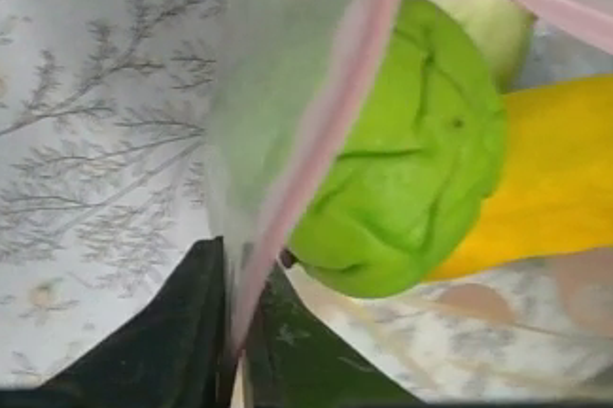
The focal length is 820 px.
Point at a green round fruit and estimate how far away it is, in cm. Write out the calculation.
Position in the image: (390, 216)
Edge pixels: (353, 296), (472, 43)
Size in the image = sqrt((472 - 353)^2 + (296 - 43)^2) = 280 px
Actual size: about 6.1 cm
Depth = focal length * actual size / size in the image = 820 * 6.1 / 280 = 17.9 cm
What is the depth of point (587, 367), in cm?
41.4
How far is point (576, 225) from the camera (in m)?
0.225
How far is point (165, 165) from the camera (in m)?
0.345
